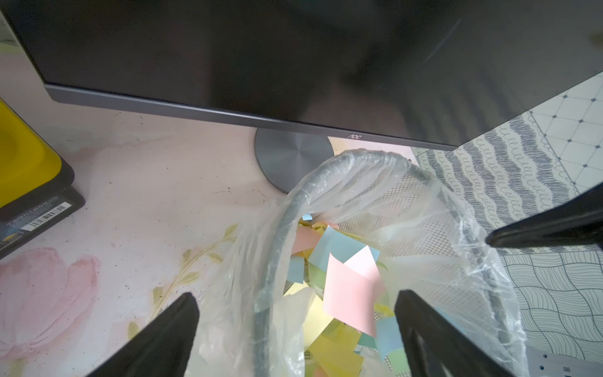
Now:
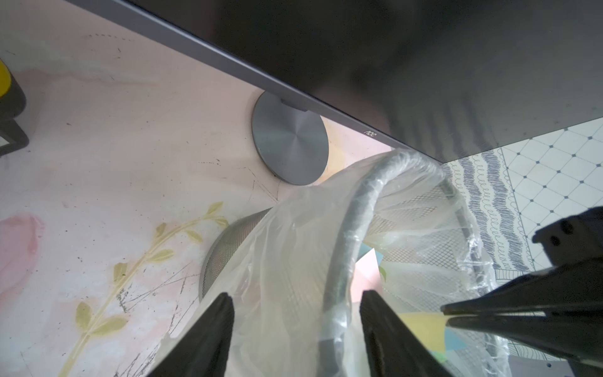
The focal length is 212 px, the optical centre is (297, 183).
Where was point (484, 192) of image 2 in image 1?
[523, 167]
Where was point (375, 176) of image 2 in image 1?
[310, 180]
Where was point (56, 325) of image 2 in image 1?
[114, 341]
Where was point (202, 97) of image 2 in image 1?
[209, 138]
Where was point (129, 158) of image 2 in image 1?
[156, 200]
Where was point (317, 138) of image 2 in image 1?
[320, 148]
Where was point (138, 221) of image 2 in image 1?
[168, 250]
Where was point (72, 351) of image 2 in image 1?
hidden
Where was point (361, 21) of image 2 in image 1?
[290, 54]
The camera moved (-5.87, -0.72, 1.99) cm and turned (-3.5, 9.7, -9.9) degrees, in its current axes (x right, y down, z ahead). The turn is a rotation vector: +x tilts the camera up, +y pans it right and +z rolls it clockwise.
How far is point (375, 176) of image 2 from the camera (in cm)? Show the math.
In image 1: (310, 180)
Lens distortion: small
Without the rotation = (310, 180) rotated by (3.5, -9.7, 9.9) degrees = (276, 166)
Shift in x = 276 − 375 = -99 px
Pixels from centre = 276 − 297 = -21 px
Depth = (focal length × move right − pixels from centre × move ahead) / shift = (212 × (-5.87) − (-21) × 1.99) / (-99) = (-1244.44 − (-41.79)) / (-99) = -1202.65 / (-99) = 12.1 cm
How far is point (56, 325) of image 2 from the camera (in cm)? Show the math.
In image 1: (114, 341)
Lens distortion: small, but non-square pixels can throw off triangulation
Depth ≈ 20.8 cm
